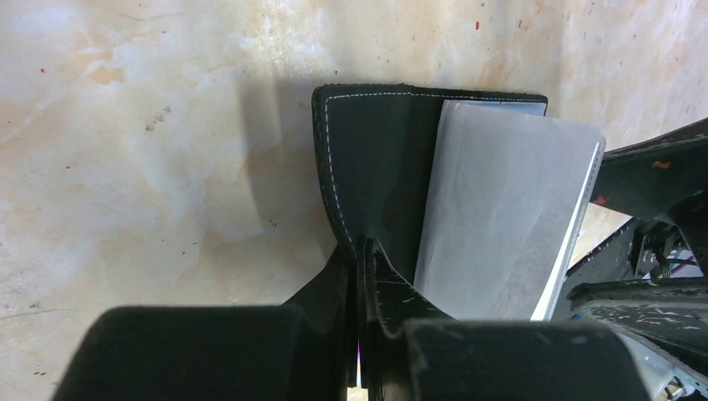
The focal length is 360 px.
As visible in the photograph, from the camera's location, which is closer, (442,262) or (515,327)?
(515,327)

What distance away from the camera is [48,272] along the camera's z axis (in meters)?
0.099

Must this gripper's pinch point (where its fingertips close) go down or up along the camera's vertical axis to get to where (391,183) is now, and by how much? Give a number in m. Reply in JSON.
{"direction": "up", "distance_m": 0.026}

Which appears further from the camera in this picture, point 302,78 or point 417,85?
point 417,85

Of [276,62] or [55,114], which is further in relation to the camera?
[276,62]

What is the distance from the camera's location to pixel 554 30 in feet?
0.607

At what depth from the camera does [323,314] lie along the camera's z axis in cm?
7.8

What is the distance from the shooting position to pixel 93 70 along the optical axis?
0.090 meters

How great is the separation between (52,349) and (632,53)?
1.097 ft

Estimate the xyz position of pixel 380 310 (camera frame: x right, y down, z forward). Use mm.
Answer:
(5, 25, 82)

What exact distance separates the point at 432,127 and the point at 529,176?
4.7 centimetres

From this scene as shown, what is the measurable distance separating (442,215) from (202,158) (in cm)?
10.1

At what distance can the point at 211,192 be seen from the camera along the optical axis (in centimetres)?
11.6

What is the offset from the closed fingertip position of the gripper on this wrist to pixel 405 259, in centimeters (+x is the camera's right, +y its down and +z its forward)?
(2.2, 0.9, 2.4)

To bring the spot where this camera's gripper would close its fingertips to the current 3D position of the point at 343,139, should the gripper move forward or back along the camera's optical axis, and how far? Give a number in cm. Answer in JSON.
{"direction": "back", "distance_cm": 2.6}

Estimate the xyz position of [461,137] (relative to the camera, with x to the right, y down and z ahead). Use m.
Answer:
(0.042, -0.026, 0.151)

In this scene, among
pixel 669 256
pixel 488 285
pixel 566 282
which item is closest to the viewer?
pixel 488 285

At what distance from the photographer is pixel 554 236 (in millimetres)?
126

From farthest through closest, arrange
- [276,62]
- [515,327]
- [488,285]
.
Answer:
[488,285] → [276,62] → [515,327]

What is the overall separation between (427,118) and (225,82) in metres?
0.083

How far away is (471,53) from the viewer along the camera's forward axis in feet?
0.520

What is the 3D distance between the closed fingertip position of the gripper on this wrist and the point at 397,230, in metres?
0.023

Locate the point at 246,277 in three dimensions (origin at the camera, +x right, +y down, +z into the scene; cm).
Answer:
(-4.2, 2.9, 13.4)

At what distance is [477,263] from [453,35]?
95 millimetres

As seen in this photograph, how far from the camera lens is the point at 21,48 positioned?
8.2 centimetres

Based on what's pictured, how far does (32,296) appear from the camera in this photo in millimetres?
99

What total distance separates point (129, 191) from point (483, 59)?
150 millimetres
